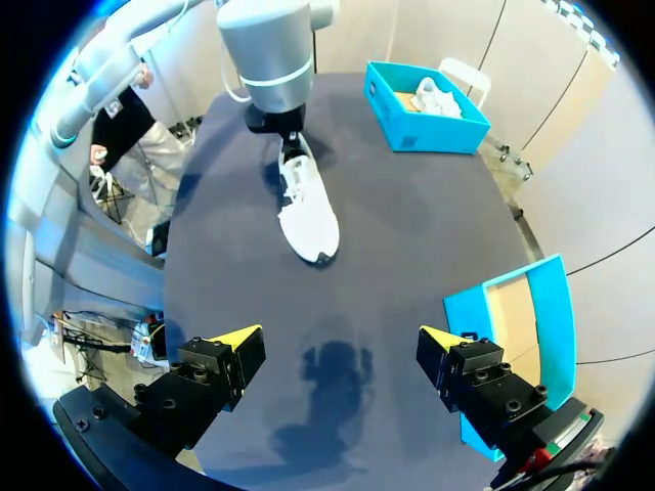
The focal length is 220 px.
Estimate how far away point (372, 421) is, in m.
0.324
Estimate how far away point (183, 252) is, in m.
0.428
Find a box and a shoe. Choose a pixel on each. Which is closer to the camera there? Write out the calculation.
Box: pixel (410, 130), depth ≈ 47.1 cm
Shoe: pixel (308, 219), depth ≈ 38.7 cm
Compare the depths: 38.7 < 47.1
Closer to the camera: shoe
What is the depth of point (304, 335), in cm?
38.3
